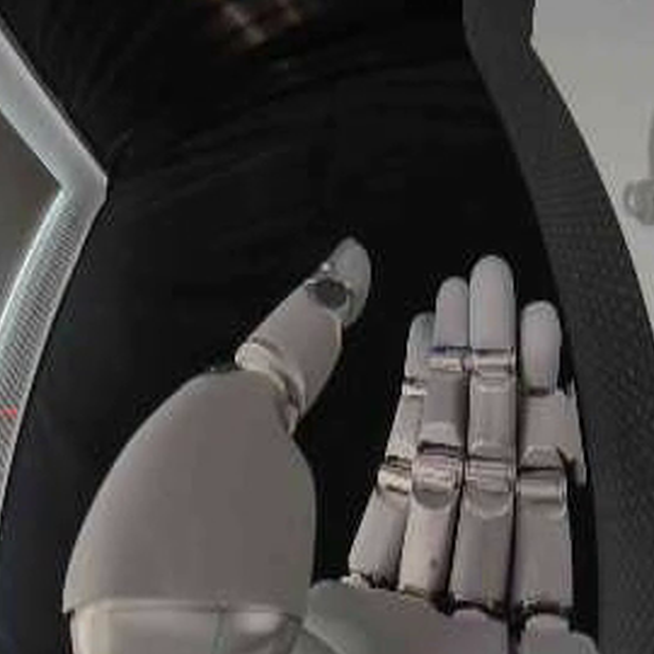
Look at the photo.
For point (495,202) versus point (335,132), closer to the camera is point (495,202).
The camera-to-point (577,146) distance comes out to 8.1 inches.
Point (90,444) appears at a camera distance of 32.1 inches.
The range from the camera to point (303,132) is 38.0 inches.
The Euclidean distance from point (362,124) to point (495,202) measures 16.6 inches.
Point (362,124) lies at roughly 35.0 inches from the camera.
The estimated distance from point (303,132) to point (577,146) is 34.6 inches.
